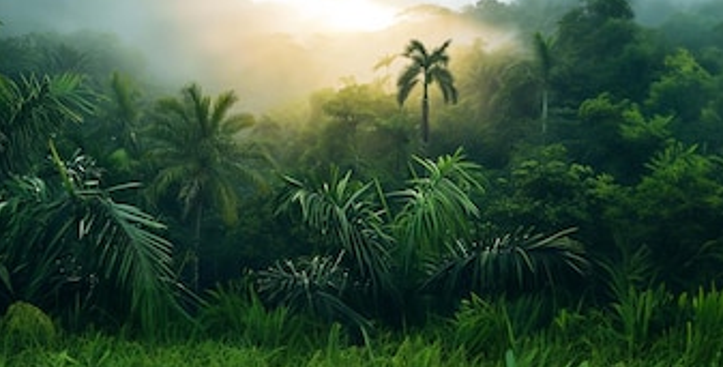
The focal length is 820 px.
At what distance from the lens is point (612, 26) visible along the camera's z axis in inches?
1715

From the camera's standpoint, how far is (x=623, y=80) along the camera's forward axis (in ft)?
140

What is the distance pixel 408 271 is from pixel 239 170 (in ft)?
61.2

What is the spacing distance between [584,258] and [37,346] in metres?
5.67

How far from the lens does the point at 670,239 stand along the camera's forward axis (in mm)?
19165

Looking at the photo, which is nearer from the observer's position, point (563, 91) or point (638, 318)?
point (638, 318)

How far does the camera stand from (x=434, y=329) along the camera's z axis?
7.54 m

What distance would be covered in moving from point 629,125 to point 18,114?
88.8 ft

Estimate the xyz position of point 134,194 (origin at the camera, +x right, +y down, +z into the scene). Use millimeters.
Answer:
(-6768, 329, 23940)

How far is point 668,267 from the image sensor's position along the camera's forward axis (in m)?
14.0

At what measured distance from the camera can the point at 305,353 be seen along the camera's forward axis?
6300 millimetres

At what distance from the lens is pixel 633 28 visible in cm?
4381

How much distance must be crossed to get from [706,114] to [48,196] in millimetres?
34272

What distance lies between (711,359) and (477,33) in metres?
77.2

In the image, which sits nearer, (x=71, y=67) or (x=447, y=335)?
(x=447, y=335)

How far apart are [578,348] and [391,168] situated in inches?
1162

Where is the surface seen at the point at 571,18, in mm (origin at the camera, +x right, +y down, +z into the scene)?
(11614, -9251, 46846)

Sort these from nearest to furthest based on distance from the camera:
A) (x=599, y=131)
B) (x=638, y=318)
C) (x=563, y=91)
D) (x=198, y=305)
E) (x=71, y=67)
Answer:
(x=638, y=318)
(x=198, y=305)
(x=599, y=131)
(x=563, y=91)
(x=71, y=67)

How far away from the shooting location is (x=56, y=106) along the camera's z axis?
7978 millimetres

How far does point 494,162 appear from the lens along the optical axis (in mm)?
40662

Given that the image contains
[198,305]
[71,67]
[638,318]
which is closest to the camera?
[638,318]

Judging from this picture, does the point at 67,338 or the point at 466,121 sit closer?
the point at 67,338

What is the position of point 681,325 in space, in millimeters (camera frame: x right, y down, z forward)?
(2280, 1009, 6285)
